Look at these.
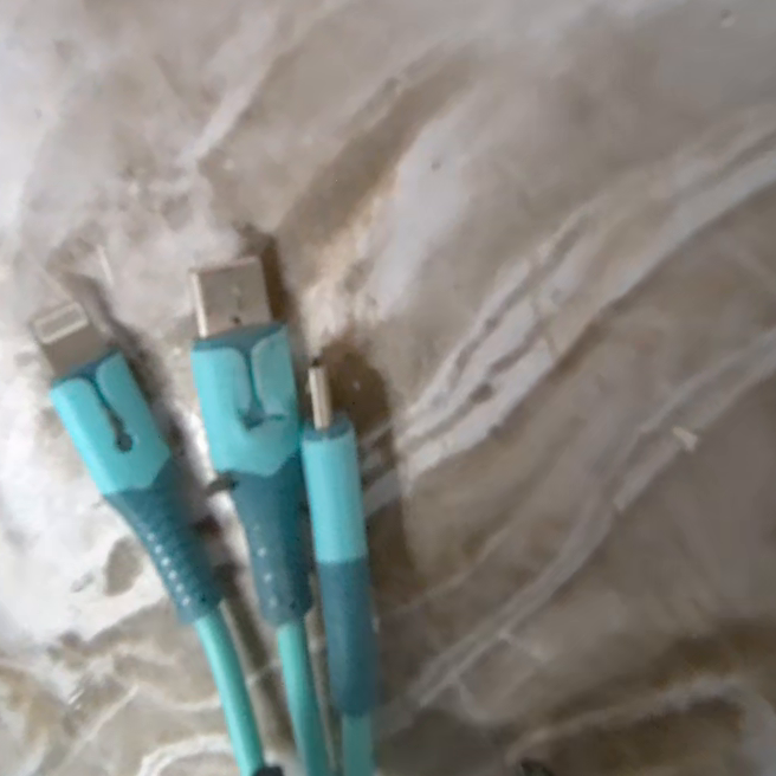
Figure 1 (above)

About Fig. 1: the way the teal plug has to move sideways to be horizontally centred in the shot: right.
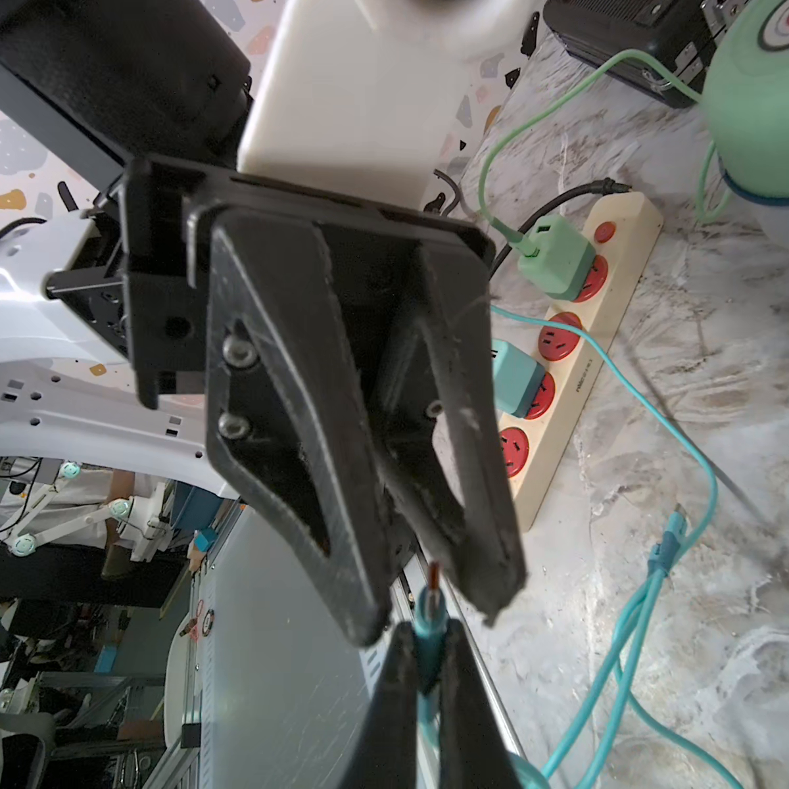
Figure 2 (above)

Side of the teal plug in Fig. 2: right.
